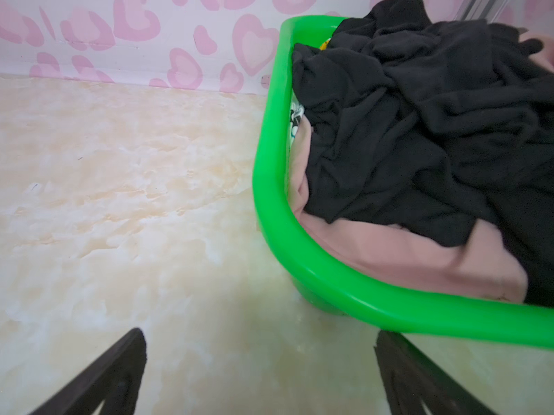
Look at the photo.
Which one is deeper in the image, the green basket located at [274, 215] or the spot at [356, 135]? -> spot at [356, 135]
distance from the green basket located at [274, 215] to the spot at [444, 78] (cm)? Digits only. -> 15.9
Could you estimate how far the spot at [474, 76] is from the camera (cm)? Digits only. -> 17.0
